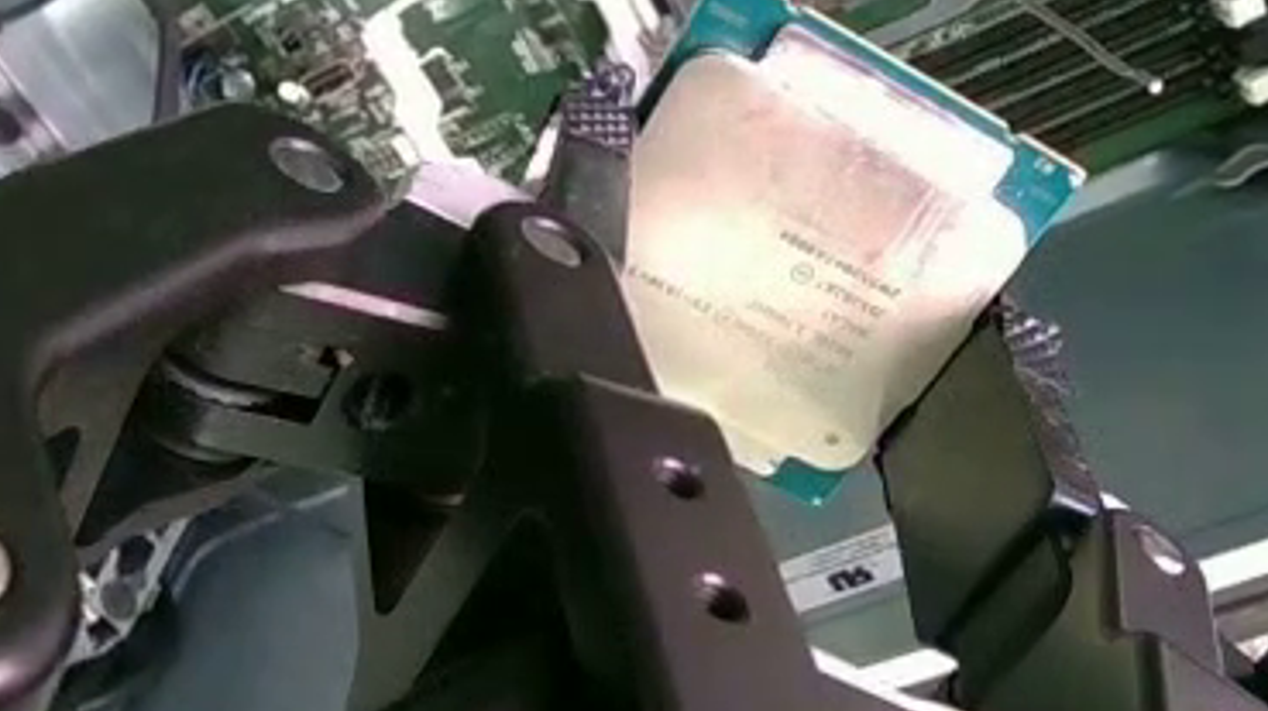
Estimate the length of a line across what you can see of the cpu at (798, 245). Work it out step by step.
True span ≈ 4.0 cm
Edges: (632, 144), (957, 343)
Span in pixels = sqrt((957 - 632)^2 + (343 - 144)^2) = 381 px
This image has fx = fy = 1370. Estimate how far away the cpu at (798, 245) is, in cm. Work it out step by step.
Distance from the camera = focal length * true span / span in pixels = 1370 * 4.0 / 381 = 14.4 cm
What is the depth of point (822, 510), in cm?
28.5
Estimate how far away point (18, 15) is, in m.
0.34
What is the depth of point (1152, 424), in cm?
26.2
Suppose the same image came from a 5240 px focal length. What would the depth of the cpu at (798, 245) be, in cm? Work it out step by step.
Distance from the camera = focal length * true span / span in pixels = 5240 * 4.0 / 381 = 55.0 cm
